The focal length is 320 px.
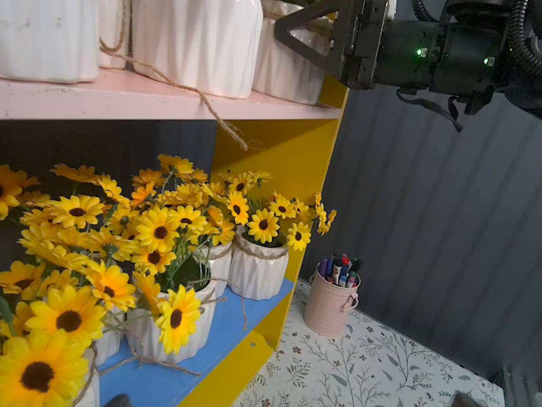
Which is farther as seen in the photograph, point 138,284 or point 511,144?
point 511,144

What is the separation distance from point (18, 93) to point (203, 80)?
115 mm

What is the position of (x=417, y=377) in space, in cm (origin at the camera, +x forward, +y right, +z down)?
(58.8, 28.7, 31.8)

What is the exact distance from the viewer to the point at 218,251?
1.388 feet

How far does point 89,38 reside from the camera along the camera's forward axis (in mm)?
148

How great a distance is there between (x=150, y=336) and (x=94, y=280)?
15.4 centimetres

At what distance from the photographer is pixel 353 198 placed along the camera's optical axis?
76.9 centimetres

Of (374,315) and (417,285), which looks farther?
(374,315)

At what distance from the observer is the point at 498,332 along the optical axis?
2.146 ft

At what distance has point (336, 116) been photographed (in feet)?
1.414

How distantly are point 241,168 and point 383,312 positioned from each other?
1.703 ft

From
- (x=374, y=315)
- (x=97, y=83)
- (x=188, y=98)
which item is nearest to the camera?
(x=97, y=83)

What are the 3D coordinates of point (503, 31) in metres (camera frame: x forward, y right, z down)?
(0.278, 0.203, -0.139)

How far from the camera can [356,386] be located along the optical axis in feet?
1.775

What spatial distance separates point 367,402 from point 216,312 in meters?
0.308

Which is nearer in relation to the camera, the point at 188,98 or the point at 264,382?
the point at 188,98

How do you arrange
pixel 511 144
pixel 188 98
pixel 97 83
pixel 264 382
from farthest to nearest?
pixel 511 144 > pixel 264 382 > pixel 188 98 > pixel 97 83

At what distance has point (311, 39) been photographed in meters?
0.322

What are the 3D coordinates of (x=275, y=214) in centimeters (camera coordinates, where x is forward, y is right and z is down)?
(43.4, 0.8, 1.5)

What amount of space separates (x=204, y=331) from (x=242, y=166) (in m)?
0.263

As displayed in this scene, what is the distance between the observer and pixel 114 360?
12.97 inches

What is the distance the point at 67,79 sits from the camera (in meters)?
0.140

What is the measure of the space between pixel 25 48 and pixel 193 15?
0.111 metres
